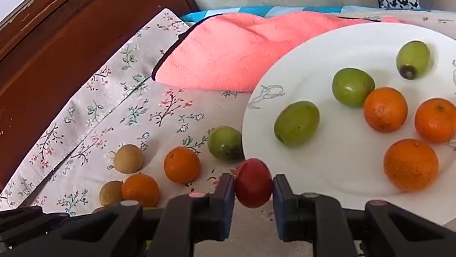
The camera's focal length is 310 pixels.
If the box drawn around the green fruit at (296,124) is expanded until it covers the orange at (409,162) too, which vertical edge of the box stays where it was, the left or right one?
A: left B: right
A
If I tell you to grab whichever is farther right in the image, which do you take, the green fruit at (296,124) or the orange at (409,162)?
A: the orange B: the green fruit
A
